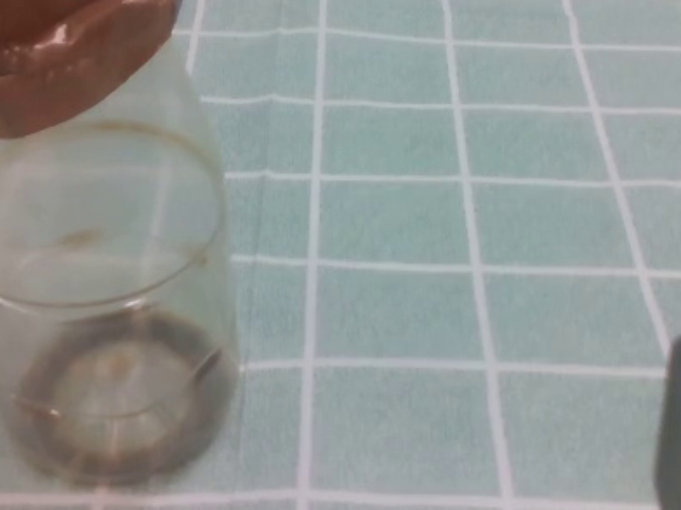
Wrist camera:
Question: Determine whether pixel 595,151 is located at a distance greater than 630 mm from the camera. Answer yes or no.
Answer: No.

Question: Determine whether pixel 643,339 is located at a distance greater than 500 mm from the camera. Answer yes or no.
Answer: No.

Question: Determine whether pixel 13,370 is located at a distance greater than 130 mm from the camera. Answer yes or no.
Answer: Yes.

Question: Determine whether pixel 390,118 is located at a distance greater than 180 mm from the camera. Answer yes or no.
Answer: Yes.

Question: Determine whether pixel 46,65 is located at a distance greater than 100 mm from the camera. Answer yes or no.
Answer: Yes.

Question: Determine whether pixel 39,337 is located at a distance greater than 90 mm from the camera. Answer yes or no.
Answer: Yes.

